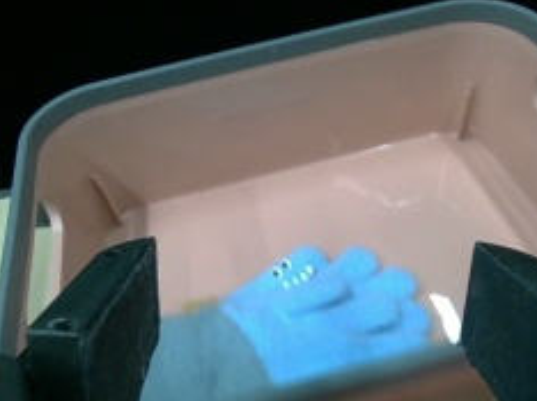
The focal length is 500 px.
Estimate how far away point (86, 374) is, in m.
0.067
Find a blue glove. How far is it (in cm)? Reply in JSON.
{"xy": [329, 315], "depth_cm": 25.5}
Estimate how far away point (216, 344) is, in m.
0.252
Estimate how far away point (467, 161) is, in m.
0.318
